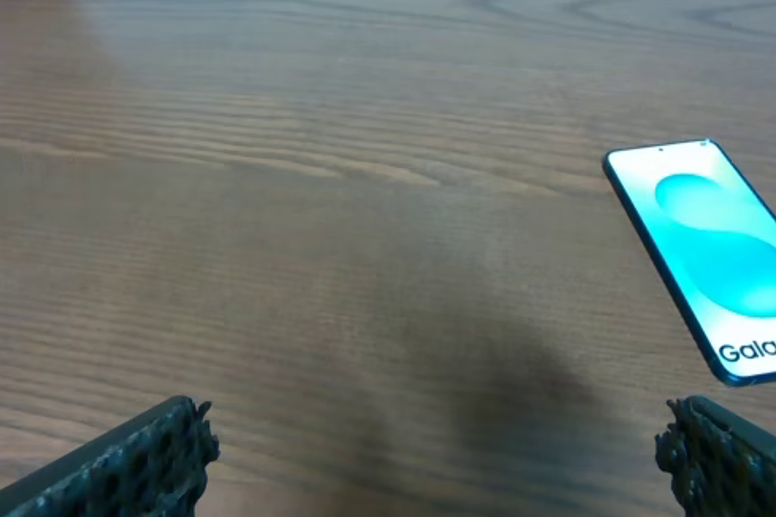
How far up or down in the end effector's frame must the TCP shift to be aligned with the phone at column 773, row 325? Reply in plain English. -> For the arm to point straight at the phone at column 773, row 325, its up/down shift in the gripper frame is 66 millimeters down.
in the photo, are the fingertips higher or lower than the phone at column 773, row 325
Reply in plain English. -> The fingertips are lower in the photo.
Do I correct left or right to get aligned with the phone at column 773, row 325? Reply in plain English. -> Relative to the end effector, the phone at column 773, row 325 falls on the right.
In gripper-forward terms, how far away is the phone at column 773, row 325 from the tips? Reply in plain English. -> Projected onto the approach axis, the distance from the fingertips to the phone at column 773, row 325 comes to 128 millimeters.
